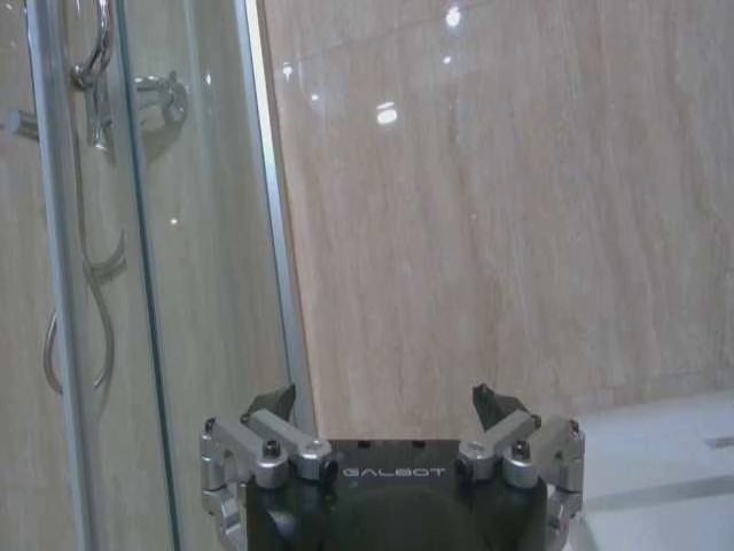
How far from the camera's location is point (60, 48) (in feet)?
1.194

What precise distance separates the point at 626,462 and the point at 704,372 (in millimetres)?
316

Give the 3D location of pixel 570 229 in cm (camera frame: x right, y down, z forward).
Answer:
(38.4, -7.5, 70.9)

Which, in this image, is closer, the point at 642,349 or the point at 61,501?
the point at 642,349

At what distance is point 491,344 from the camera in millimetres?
728

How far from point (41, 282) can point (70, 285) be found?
28.27 inches

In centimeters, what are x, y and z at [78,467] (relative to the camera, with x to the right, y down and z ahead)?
(-25.7, 12.3, 32.9)

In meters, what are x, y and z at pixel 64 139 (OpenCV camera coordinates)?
(-0.291, -0.102, 0.356)

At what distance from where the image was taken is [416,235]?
0.771 meters

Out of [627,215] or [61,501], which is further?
[61,501]

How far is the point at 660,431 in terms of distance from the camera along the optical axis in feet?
1.623

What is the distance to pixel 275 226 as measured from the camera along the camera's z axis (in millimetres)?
752

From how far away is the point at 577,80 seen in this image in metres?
0.727

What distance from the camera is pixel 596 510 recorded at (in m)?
0.435

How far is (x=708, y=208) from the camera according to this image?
65.7 cm

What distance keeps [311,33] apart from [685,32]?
2.386ft

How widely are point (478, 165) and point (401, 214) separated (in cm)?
17.1

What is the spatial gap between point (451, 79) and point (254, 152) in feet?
1.400

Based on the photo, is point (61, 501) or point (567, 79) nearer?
point (567, 79)

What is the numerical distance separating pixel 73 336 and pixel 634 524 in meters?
0.583

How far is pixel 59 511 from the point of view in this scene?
85.3cm
